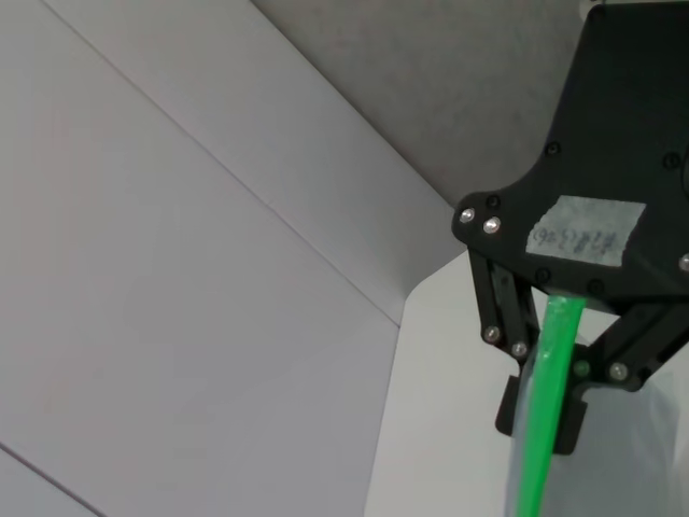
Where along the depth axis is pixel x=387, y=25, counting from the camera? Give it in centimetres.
81 centimeters
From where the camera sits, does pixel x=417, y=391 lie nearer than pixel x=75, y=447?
no
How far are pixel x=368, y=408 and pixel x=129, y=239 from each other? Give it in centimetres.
27 centimeters
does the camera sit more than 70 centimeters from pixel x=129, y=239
no
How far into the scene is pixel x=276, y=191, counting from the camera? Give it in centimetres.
65 centimeters
